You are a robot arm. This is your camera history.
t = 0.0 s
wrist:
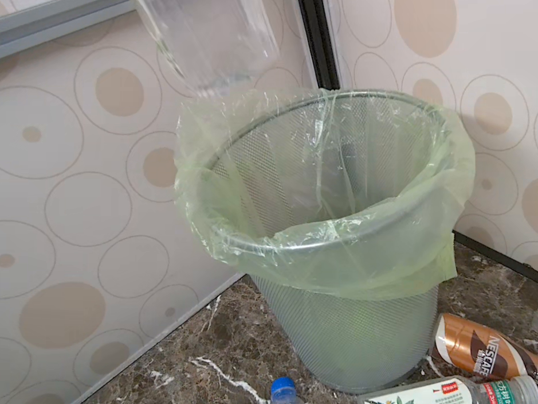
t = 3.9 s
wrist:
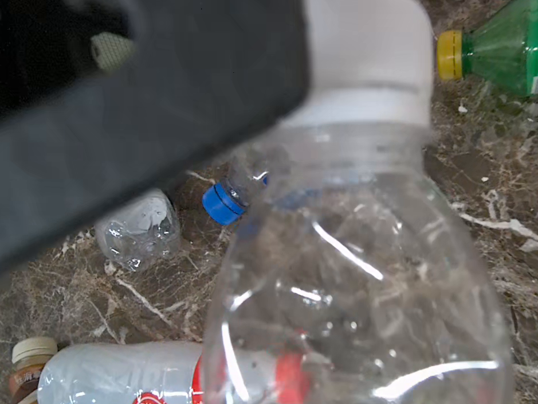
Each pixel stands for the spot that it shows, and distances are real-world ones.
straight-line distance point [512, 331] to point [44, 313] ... 44.2 centimeters
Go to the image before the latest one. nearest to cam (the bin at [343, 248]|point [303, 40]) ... the bin at [343, 248]
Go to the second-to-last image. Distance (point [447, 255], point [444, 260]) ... 0.6 centimeters
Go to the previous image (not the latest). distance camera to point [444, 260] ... 36.9 centimeters
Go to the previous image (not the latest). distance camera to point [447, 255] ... 37.0 centimeters
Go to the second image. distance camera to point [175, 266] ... 37.8 centimeters
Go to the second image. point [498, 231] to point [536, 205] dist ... 3.1 centimeters
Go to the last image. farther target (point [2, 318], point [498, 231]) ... point [2, 318]
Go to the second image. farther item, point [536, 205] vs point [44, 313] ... point [44, 313]
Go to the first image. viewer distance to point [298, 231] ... 30.1 centimeters
